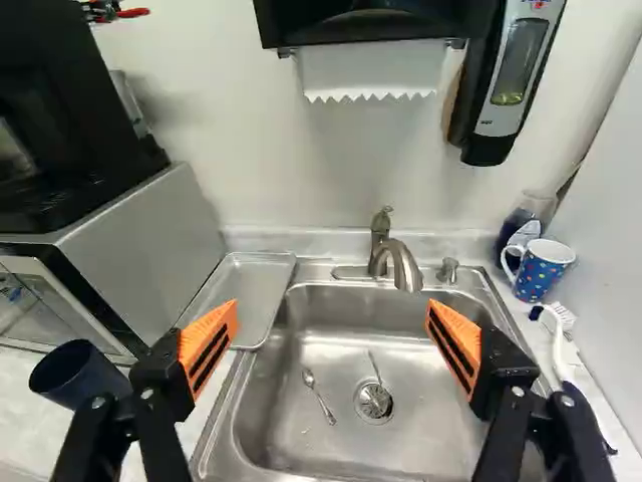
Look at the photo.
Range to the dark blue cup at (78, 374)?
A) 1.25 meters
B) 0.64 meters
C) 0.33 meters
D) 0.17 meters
C
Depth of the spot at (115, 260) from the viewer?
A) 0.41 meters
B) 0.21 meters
A
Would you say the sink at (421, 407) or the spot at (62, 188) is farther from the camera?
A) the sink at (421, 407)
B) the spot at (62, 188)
A
